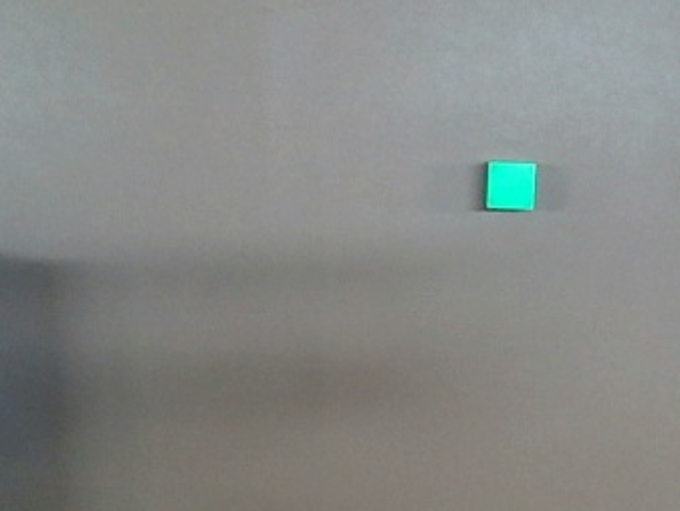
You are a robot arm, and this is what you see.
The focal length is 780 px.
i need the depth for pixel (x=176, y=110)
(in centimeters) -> 64.0 centimeters
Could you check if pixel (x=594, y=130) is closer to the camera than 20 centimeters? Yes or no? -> No
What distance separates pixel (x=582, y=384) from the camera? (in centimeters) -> 62.4 centimeters
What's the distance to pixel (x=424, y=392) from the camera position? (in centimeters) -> 64.5 centimeters
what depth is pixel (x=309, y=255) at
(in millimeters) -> 641 millimeters
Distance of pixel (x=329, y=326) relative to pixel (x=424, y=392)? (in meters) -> 0.096 meters
